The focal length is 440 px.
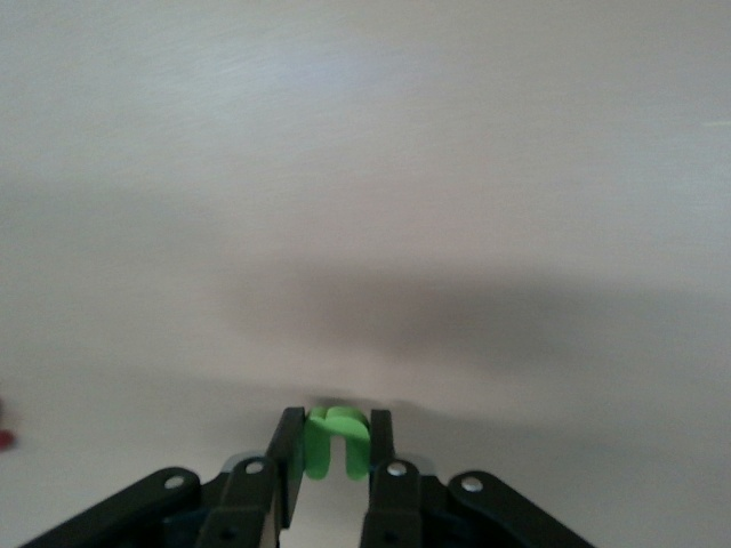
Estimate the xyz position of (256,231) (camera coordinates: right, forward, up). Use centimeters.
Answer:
(-4.2, 16.6, 1.7)

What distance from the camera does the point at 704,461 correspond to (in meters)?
0.176

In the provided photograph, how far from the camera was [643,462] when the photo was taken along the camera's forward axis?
17.7 centimetres

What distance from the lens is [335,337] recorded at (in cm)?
17.2

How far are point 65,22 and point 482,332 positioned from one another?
0.620 feet

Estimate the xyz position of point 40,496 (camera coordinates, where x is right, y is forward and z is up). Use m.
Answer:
(-0.141, 0.188, -0.095)

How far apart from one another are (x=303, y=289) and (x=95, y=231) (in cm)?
8.3

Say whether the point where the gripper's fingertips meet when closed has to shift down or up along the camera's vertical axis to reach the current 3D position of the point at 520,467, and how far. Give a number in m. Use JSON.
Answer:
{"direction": "down", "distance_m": 0.019}

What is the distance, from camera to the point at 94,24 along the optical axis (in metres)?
0.156

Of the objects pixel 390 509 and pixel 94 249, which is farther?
pixel 94 249

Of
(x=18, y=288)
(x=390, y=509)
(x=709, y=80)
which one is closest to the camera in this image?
(x=390, y=509)

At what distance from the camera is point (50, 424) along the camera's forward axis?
182 mm

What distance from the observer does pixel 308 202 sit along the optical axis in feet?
0.537

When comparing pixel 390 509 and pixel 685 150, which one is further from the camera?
pixel 685 150

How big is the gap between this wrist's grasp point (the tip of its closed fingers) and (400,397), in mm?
29

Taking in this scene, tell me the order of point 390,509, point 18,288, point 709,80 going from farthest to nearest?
point 18,288 → point 709,80 → point 390,509

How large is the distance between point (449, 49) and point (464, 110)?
0.021 metres

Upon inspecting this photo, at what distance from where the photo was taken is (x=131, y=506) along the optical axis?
0.334 feet

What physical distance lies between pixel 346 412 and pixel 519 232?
3.55 inches

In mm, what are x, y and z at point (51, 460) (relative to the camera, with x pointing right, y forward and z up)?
(-134, 185, -78)

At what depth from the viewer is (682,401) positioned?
17.2cm

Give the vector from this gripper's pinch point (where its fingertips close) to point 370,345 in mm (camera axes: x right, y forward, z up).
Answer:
(12, 8, 33)

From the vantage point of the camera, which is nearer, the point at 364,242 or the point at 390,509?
the point at 390,509

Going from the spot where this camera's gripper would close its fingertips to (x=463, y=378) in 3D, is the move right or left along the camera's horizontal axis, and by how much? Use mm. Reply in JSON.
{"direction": "right", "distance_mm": 48}

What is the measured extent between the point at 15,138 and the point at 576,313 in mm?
220

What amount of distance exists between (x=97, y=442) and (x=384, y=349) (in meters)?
0.127

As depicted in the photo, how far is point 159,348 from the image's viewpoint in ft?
0.574
